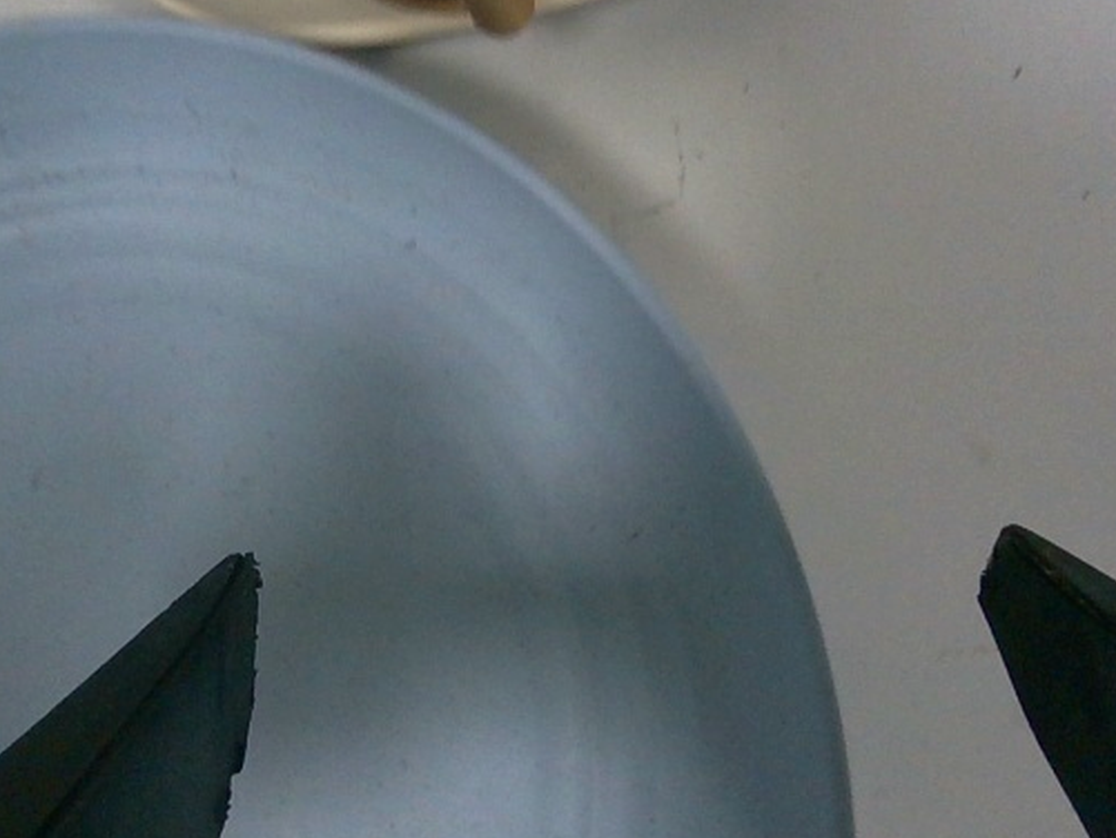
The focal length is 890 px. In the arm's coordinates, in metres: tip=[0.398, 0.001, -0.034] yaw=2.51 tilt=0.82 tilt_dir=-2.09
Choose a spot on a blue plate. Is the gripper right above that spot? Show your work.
Blue plate: at (165, 295)
Spot straight below the gripper: (588, 575)
Offset right in the image ≈ -0.072 m
Offset up in the image ≈ 0.046 m
Image right, in the arm's axes = (cos(yaw), sin(yaw)) = (cos(2.51), sin(2.51)) = (-0.807, 0.590)
Image up, in the arm's axes = (-sin(yaw), cos(yaw)) = (-0.590, -0.807)
Move = offset right · image right + offset up · image up = -0.072 · (-0.807, 0.590) + 0.046 · (-0.590, -0.807) = (0.031, -0.080) m
New position = tip + move = (0.398, 0.001) + (0.031, -0.080) = (0.429, -0.079) m
Length of the move = √(0.031² + (-0.080)²) = 0.086 m
Lined up (within 0.02 m)? 0.086 ≥ 0.02, so no
